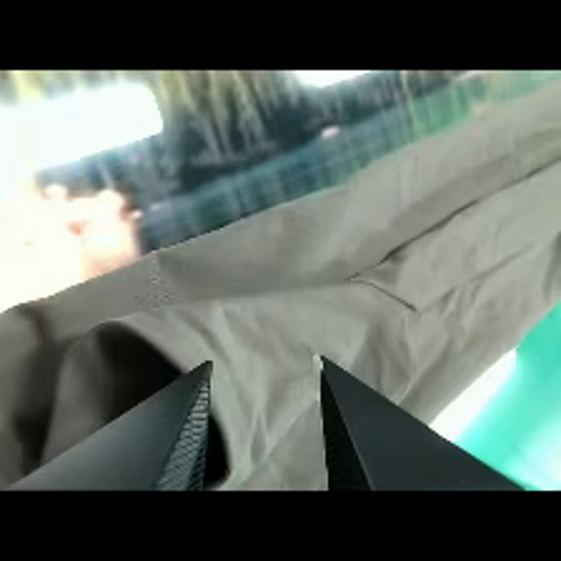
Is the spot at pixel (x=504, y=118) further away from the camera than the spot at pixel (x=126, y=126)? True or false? true
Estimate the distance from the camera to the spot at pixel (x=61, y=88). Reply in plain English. Measured from the camera, the spot at pixel (x=61, y=88) is 28.0 centimeters away.
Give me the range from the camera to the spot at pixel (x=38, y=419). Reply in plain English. The spot at pixel (x=38, y=419) is at a depth of 26.5 centimeters.
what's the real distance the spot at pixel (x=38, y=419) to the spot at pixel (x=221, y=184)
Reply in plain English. From the spot at pixel (x=38, y=419) to the spot at pixel (x=221, y=184) it is 15.7 centimeters.
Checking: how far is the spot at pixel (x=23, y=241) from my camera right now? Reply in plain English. In this image, the depth of the spot at pixel (x=23, y=241) is roughly 26.9 centimeters.
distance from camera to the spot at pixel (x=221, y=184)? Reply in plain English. In camera coordinates, the spot at pixel (x=221, y=184) has a depth of 33.8 centimeters.
